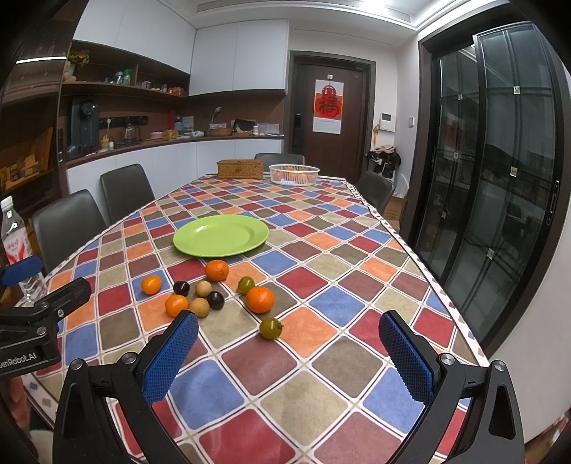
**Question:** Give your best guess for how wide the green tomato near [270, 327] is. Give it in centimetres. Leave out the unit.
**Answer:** 2.7

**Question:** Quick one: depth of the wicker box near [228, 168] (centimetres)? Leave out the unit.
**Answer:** 110.9

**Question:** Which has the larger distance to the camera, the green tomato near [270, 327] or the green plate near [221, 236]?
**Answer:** green plate

